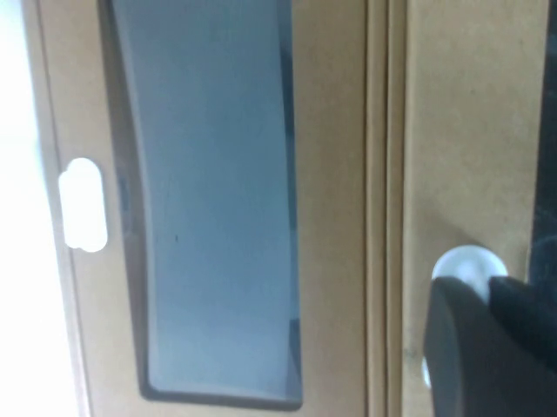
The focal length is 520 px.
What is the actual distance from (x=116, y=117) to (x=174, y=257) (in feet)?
0.13

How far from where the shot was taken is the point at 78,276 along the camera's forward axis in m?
0.15

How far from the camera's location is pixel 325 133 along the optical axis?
130 mm

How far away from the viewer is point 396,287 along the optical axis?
0.14 meters

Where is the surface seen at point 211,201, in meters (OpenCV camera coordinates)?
(-0.016, -0.004, 0.140)

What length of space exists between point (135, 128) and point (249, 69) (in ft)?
0.11

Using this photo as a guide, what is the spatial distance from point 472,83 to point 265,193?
0.06 m

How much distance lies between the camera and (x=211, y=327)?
0.488ft

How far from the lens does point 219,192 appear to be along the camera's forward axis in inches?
5.49

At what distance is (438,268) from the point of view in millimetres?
128

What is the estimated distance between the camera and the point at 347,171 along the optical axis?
13.1 cm

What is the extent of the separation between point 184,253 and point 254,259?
0.02 m

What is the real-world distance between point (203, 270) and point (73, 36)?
0.07m

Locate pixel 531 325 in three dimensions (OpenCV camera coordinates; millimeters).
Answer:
(48, 21, 99)

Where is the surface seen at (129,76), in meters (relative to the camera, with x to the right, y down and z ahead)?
(-0.037, -0.036, 0.136)

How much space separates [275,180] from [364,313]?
4.2 centimetres

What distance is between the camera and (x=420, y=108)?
0.12m

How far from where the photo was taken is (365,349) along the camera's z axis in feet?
0.46
